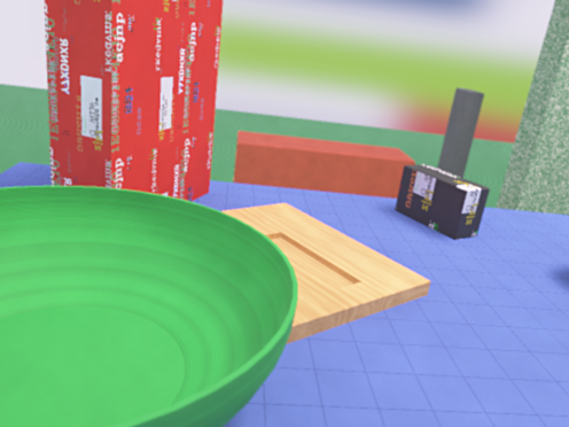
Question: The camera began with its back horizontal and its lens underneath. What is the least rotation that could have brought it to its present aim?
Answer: 70°

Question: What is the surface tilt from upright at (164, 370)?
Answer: 90°

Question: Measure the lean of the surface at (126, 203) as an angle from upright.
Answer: 6°

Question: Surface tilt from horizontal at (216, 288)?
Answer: 44°

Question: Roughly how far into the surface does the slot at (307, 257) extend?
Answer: 0.4 cm

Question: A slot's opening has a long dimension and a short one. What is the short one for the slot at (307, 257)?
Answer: 1.7 cm

